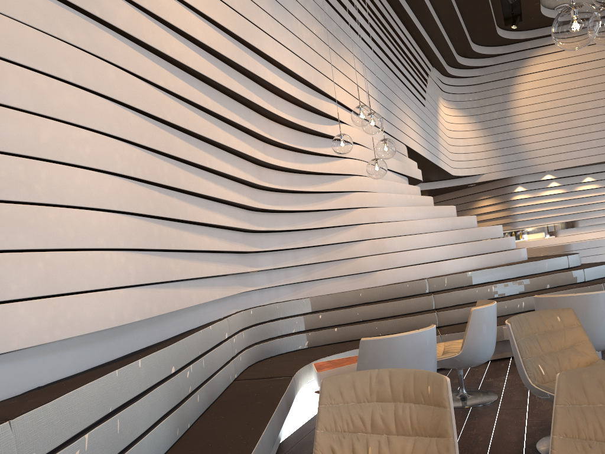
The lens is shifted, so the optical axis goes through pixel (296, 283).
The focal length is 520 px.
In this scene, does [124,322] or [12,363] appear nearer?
[12,363]

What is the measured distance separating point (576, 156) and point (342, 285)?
9.45 metres

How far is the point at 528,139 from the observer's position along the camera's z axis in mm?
12492

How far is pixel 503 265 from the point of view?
6.45 metres

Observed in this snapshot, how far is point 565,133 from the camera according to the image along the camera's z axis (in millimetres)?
12307

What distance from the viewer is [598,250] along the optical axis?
40.8ft

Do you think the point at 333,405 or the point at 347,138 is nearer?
the point at 333,405

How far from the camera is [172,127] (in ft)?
10.2

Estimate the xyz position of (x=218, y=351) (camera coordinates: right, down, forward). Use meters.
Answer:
(-0.59, 0.52, 3.95)

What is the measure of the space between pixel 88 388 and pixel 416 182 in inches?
291

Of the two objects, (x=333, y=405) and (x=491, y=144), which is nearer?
(x=333, y=405)

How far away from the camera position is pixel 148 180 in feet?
9.08

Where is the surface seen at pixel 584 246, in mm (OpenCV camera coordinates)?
(6874, -872, 12426)

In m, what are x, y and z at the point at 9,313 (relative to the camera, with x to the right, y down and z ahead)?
(-1.02, 0.10, 1.84)

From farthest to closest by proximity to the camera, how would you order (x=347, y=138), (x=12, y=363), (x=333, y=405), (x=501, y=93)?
(x=501, y=93) → (x=347, y=138) → (x=333, y=405) → (x=12, y=363)

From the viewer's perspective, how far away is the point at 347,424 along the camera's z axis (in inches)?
85.7

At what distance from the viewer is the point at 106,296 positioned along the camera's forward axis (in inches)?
92.0

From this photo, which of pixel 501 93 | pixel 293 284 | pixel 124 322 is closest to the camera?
pixel 124 322

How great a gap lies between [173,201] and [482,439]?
2.42m

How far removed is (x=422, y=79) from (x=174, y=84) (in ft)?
26.8

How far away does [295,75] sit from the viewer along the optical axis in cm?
451

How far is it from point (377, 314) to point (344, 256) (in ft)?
2.40

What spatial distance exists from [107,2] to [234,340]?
2.77 metres
